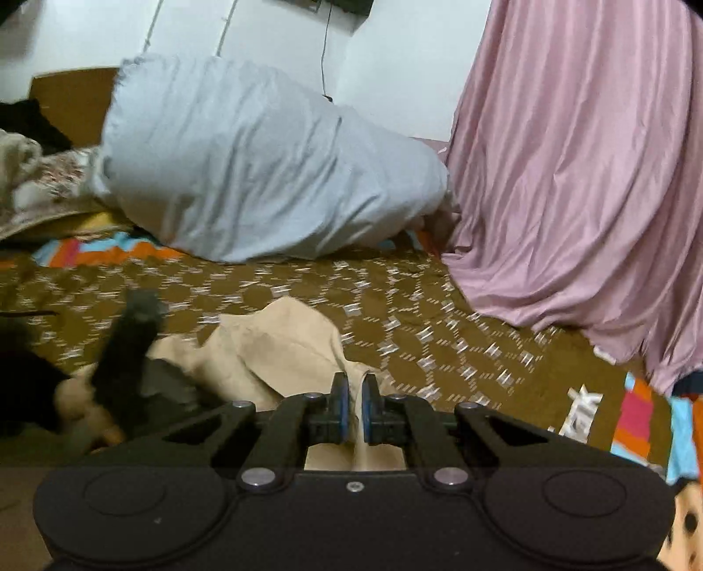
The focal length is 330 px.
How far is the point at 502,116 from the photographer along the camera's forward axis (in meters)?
0.88

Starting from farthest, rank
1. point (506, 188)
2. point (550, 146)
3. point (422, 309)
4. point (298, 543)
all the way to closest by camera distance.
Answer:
point (506, 188)
point (550, 146)
point (422, 309)
point (298, 543)

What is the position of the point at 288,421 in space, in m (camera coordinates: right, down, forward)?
(-0.018, 0.032, 0.082)

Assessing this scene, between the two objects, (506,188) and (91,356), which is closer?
(91,356)

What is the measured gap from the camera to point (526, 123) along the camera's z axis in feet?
2.65

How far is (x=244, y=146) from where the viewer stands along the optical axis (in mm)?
641

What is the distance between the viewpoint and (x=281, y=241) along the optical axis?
70.7 centimetres

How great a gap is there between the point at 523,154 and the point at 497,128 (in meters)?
0.14

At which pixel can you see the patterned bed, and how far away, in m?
(439, 316), 0.656 m

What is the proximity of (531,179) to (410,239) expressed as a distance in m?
0.47

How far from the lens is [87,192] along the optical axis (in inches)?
24.99

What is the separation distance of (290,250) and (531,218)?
2.217 ft

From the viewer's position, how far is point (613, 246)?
661mm

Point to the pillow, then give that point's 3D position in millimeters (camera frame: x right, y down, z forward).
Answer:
(263, 167), at (-208, -306, 676)

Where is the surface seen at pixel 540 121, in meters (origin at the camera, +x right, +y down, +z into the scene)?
(0.574, -0.565, 0.784)

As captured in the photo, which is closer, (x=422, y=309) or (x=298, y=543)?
(x=298, y=543)

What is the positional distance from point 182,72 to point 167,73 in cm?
4.0

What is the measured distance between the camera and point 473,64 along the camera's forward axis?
3.053 feet

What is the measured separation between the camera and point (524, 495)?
46 millimetres
